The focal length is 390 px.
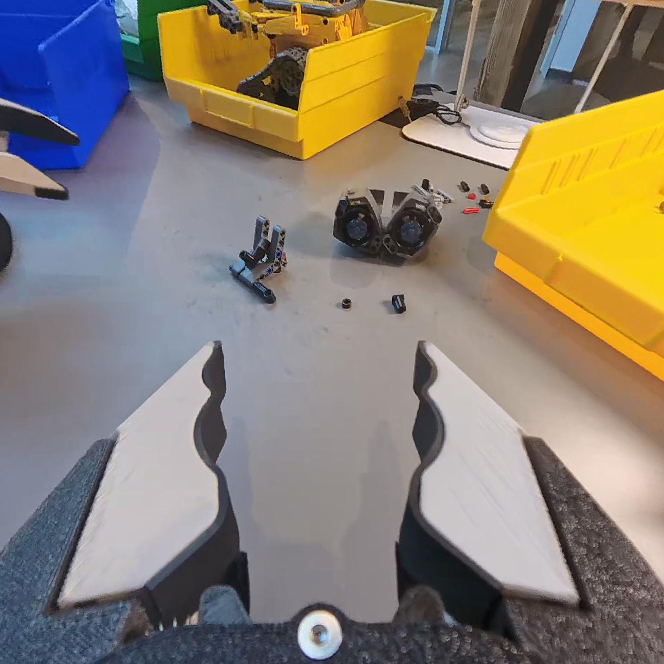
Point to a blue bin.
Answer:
(69, 81)

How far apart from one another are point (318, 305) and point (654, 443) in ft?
0.76

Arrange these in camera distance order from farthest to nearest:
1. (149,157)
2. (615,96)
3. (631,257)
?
1. (615,96)
2. (149,157)
3. (631,257)

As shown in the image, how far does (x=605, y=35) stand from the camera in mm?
3308

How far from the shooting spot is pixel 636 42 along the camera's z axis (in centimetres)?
211.1

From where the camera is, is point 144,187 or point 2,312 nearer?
point 2,312

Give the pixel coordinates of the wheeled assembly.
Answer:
(385, 225)

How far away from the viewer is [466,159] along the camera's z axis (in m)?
0.51

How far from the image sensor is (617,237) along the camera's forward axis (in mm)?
388

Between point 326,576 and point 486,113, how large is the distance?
0.65 m

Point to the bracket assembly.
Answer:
(261, 260)

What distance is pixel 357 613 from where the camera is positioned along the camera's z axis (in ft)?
0.52

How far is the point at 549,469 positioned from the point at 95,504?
0.09 m

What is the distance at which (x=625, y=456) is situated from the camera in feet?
0.73

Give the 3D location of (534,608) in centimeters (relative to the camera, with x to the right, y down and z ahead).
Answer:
(3.0, 4.1, 5.4)

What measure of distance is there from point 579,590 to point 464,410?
4.6 cm

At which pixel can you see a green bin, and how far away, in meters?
(160, 0), 0.603 meters

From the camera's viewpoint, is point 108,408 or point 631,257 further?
point 631,257

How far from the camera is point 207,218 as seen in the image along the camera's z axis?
386 millimetres

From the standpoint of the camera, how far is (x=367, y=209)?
1.081 feet

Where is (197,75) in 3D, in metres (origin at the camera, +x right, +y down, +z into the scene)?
(-0.172, -0.319, 0.539)
